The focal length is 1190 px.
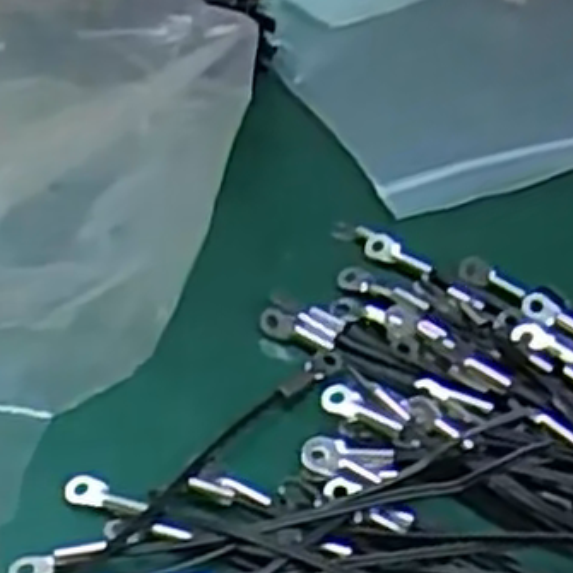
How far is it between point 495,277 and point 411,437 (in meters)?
0.083

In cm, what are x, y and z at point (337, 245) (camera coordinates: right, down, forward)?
(1.6, -1.3, 37.9)

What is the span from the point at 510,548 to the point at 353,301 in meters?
0.103

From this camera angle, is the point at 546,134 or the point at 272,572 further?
the point at 546,134

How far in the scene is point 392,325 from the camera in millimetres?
336

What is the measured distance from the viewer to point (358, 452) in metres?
0.296

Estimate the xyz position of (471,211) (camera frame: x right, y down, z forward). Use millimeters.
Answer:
(59, -24, 385)

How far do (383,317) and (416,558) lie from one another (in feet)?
0.296

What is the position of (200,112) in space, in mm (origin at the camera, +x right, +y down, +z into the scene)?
(-26, -53, 369)

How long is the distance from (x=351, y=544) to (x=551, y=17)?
0.296 meters

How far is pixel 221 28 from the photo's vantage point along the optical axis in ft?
1.316

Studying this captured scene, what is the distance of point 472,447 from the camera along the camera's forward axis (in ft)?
0.942

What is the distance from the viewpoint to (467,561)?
0.267m

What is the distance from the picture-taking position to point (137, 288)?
27.3cm

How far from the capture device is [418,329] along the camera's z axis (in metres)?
0.331

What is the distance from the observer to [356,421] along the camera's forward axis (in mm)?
301

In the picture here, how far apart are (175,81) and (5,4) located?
55mm

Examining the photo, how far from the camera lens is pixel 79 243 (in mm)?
290

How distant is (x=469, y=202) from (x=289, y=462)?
126mm
